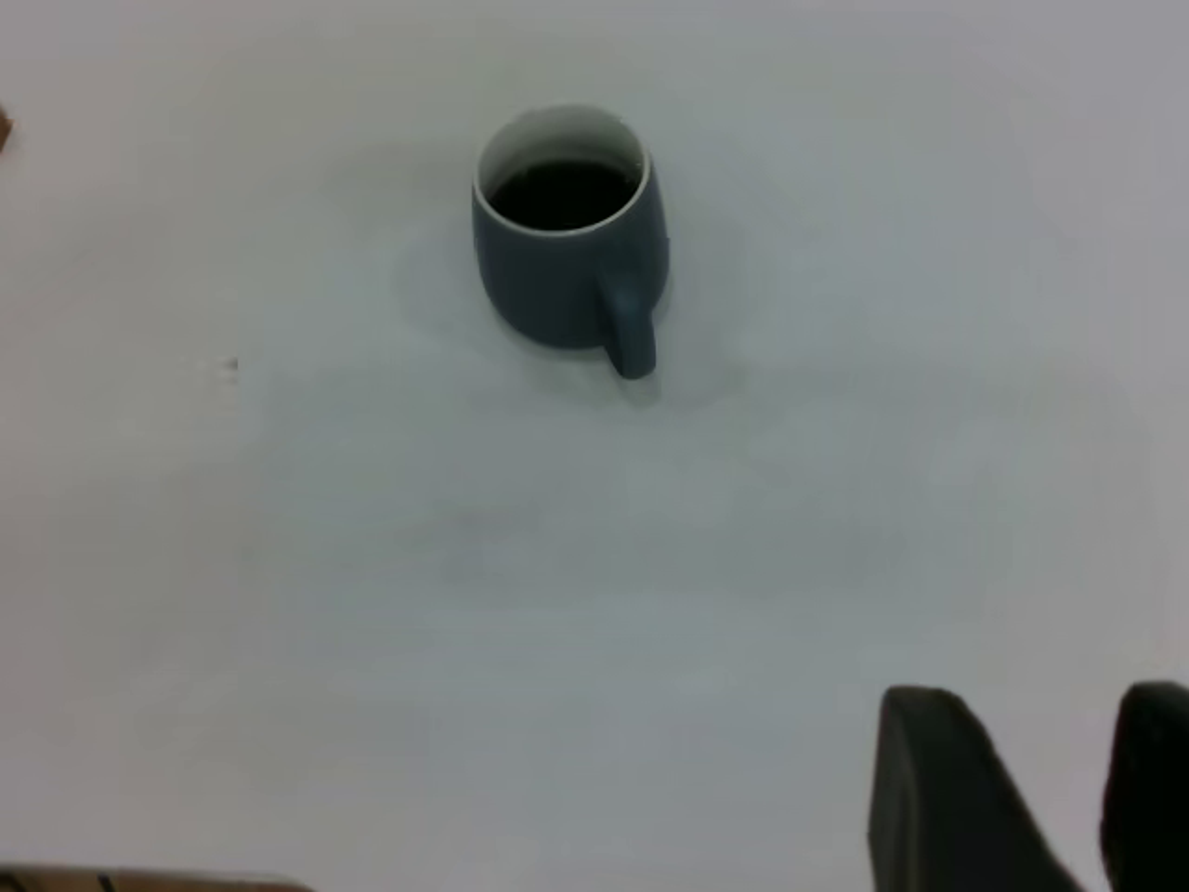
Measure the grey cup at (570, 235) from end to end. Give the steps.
Physical size ≈ 11.7 cm
Edge pixels: (570, 106), (570, 348)
Size in pixels = 348 - 106 = 242 px
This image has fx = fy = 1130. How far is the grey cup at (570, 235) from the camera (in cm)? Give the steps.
Distance from the camera = focal length * physical size / size in pixels = 1130 * 11.7 / 242 = 54.6 cm
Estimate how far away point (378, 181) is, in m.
0.636
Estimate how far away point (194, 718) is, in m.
0.489
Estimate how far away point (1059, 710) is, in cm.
46.9
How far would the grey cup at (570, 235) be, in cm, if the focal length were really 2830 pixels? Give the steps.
Distance from the camera = focal length * physical size / size in pixels = 2830 * 11.7 / 242 = 136.8 cm
